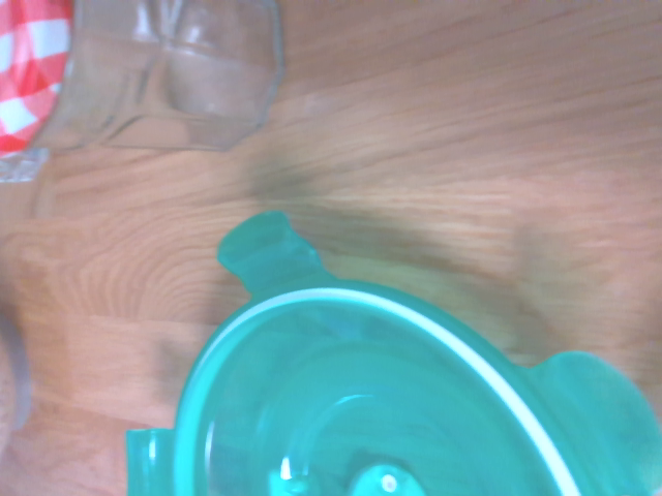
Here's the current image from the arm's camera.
more remote of the surface at x=98, y=268 and the surface at x=592, y=87 - The surface at x=98, y=268
